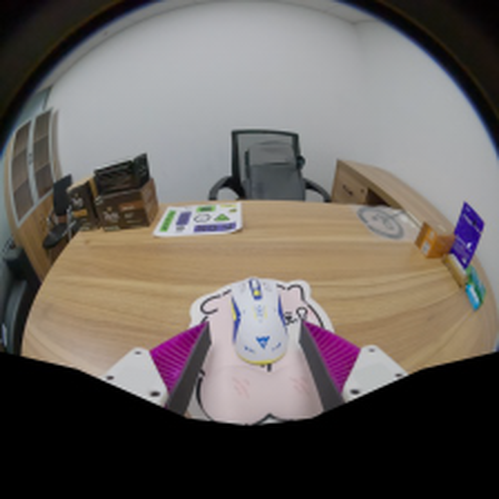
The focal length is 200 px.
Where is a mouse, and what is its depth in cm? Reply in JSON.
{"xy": [261, 330], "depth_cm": 19.7}
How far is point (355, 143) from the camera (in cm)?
133.1
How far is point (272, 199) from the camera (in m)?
1.00
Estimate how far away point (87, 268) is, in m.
0.31
